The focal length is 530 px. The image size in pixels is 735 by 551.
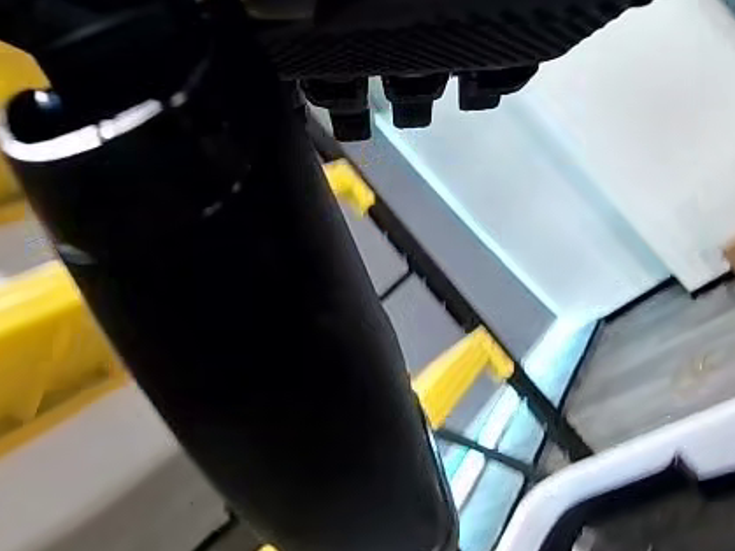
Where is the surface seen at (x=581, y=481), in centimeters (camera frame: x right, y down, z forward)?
(20.6, 19.8, 51.7)

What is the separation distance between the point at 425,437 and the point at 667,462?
485 millimetres

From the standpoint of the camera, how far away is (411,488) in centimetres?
7.6

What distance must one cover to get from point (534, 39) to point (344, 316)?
0.040 m

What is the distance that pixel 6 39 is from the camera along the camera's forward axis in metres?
0.050

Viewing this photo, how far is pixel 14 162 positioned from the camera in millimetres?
50

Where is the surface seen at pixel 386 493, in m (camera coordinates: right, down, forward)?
(0.003, 0.030, 0.074)

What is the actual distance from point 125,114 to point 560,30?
48mm

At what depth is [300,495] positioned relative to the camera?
2.75 inches

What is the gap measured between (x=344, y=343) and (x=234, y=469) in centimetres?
2.2

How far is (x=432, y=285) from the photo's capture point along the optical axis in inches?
38.19

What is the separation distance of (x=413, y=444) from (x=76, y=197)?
0.173 ft

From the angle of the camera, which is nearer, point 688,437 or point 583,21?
point 583,21

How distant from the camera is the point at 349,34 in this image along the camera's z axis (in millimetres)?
60

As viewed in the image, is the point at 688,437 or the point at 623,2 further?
the point at 688,437

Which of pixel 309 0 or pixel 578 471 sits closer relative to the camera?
pixel 309 0

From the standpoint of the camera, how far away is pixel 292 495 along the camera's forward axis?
0.229 ft

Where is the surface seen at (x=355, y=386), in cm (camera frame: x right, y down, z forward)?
(-0.2, 1.4, 6.5)

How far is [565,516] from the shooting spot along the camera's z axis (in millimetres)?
510

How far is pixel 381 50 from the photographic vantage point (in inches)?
2.60

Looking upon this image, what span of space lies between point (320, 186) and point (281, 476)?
1.46 inches
